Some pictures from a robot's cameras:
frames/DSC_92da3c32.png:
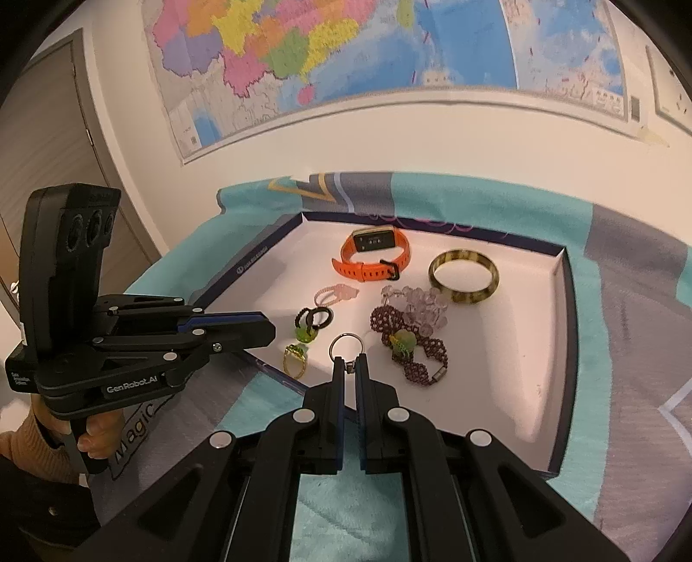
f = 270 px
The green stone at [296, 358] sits 19.3 cm from the camera.
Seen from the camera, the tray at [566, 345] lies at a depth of 12.6 cm.
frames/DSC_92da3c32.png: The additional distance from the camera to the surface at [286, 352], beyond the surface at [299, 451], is 12.6 cm.
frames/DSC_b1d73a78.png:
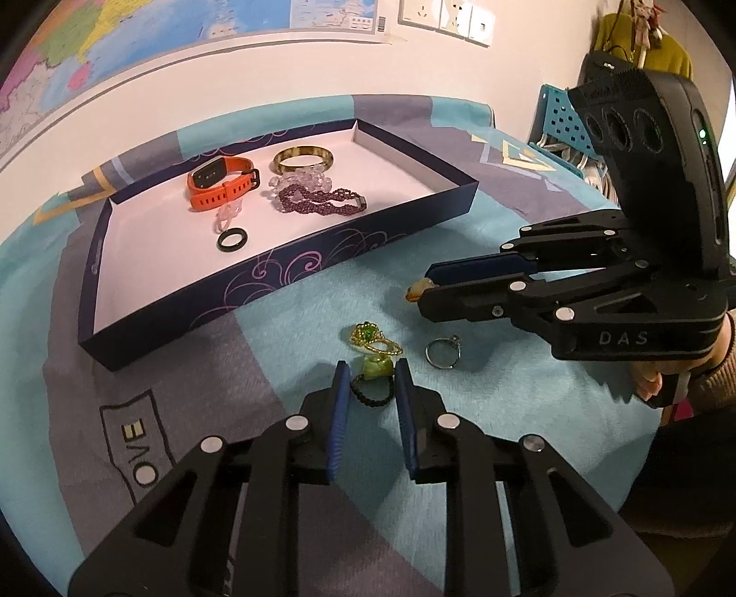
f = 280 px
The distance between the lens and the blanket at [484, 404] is 12.7 cm.
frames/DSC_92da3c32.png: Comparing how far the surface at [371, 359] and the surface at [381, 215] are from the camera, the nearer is the surface at [371, 359].
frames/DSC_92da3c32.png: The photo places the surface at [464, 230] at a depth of 22.1 cm.
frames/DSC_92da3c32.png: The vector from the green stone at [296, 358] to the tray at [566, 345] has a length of 19.2 cm.
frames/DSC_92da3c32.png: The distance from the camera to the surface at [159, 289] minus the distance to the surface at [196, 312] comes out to 18.8 cm.
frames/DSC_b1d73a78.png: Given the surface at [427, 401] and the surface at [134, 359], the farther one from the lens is the surface at [134, 359].
